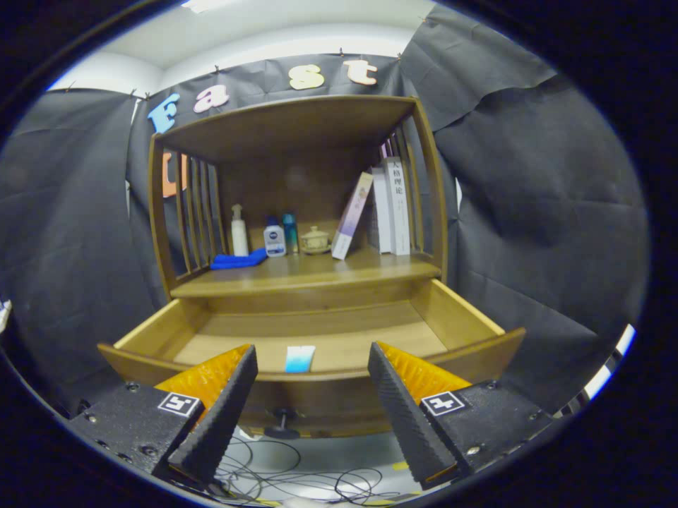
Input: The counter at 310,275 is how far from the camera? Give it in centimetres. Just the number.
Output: 42.8
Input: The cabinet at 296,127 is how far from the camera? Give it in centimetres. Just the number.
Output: 44.0
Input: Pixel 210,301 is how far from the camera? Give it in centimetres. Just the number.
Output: 47.0
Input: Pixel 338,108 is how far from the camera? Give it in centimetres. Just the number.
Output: 36.0
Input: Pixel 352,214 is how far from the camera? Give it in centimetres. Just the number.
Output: 52.5
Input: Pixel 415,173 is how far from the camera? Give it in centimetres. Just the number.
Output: 43.7
